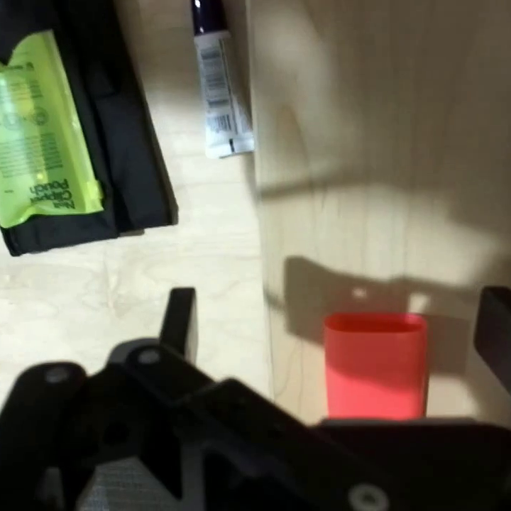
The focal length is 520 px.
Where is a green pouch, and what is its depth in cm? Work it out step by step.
Pixel: (17, 93)
Edge pixels: (9, 63), (52, 214)
Apparent size = √((52 − 9)² + (214 − 63)²) = 157 px
Real size ≈ 8.2 cm
Distance = focal length × real size / apparent size = 520 × 8.2 / 157 = 27.2 cm
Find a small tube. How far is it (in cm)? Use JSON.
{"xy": [228, 126], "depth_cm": 27.8}
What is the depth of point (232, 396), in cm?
9.4
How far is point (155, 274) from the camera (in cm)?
32.6
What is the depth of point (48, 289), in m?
0.341
